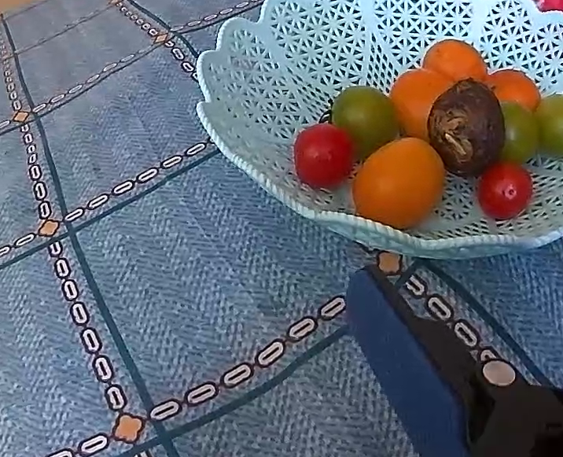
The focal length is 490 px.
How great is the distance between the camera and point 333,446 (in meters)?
0.162

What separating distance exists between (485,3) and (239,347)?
239 mm

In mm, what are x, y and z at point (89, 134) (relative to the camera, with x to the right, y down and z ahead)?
(-123, -60, 289)

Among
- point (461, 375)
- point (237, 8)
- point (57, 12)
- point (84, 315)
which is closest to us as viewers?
point (461, 375)

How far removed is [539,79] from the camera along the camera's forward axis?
0.785 feet

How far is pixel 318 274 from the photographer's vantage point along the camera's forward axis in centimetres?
21.0

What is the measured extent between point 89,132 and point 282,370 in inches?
7.94

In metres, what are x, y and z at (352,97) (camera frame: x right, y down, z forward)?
(0.035, -0.059, 0.220)

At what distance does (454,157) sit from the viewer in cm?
19.5

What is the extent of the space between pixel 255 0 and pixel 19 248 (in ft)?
0.917

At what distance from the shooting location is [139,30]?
367mm

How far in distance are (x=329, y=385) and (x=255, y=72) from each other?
6.32 inches

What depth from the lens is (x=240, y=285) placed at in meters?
0.211

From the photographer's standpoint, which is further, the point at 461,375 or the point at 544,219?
the point at 544,219

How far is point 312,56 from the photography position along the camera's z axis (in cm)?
27.2

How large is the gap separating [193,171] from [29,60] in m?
0.237

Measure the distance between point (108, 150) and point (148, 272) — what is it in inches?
3.90

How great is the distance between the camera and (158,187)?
0.836ft

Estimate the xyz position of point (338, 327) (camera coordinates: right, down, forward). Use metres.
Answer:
(0.024, 0.040, 0.194)

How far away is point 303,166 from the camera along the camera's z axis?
8.38 inches

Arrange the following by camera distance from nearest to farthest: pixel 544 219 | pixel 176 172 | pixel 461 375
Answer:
pixel 461 375, pixel 544 219, pixel 176 172

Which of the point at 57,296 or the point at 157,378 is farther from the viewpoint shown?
the point at 57,296

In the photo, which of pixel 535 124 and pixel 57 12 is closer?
pixel 535 124
